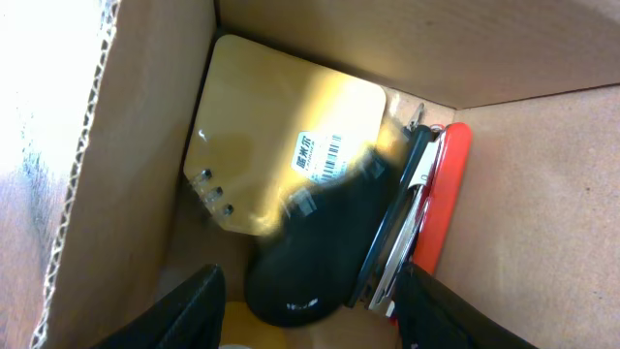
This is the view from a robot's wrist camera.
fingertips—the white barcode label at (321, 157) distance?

0.061 meters.

